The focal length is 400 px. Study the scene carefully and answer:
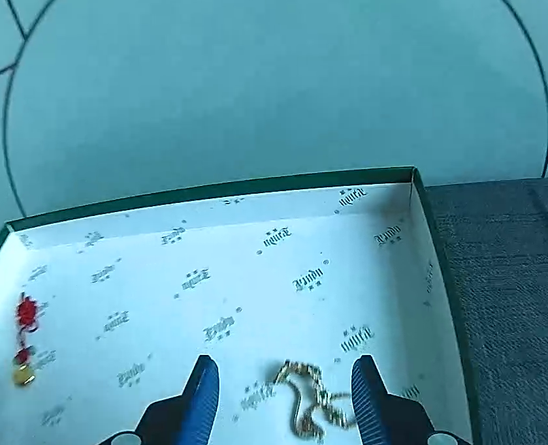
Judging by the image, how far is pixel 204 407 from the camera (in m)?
0.10

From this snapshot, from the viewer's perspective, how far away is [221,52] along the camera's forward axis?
0.25 m

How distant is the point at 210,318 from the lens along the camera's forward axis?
0.23 metres

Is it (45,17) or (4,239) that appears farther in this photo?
(4,239)

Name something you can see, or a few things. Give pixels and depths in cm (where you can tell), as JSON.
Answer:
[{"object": "gold chain", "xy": [309, 398]}, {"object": "gold pendant", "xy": [25, 350], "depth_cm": 23.6}]

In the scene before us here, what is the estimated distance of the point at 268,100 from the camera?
0.28 meters

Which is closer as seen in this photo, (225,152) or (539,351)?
(539,351)

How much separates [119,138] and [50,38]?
9.9 centimetres

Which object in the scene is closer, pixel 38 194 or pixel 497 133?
pixel 497 133

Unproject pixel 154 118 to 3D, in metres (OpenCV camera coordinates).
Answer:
(-0.089, -0.079, 0.286)

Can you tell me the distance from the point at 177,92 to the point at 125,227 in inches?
4.22

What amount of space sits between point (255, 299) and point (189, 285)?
4.7cm

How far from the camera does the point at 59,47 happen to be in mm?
241

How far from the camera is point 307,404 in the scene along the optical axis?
0.18m

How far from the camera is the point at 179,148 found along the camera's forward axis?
1.000 feet

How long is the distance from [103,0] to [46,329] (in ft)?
0.76

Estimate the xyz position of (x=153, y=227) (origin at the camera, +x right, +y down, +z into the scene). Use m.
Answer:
(-0.089, 0.002, 0.290)

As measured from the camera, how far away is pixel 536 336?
181 mm
